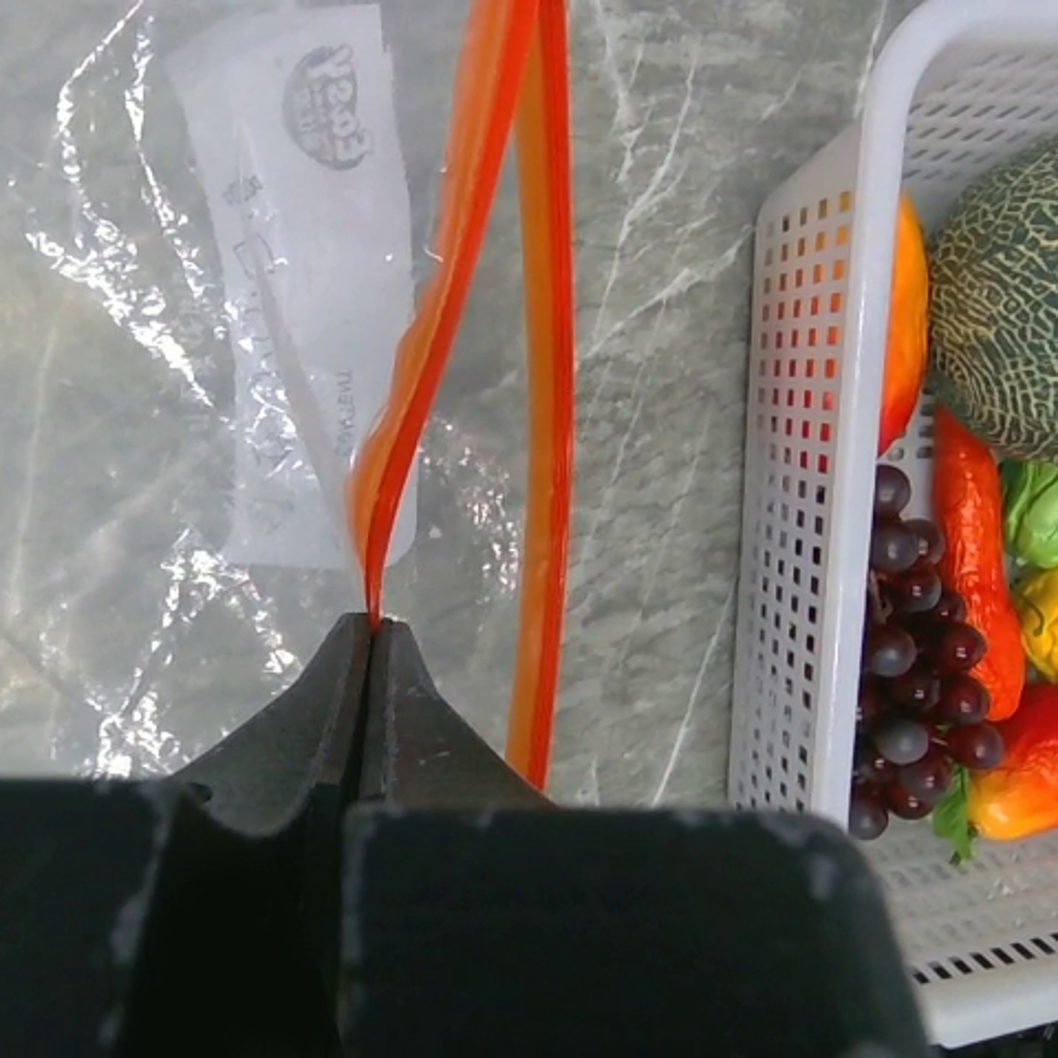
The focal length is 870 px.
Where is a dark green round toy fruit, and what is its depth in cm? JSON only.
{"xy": [1026, 252], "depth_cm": 28.3}
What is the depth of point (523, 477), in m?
0.34
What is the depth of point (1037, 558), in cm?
37.3
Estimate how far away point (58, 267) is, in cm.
28.4
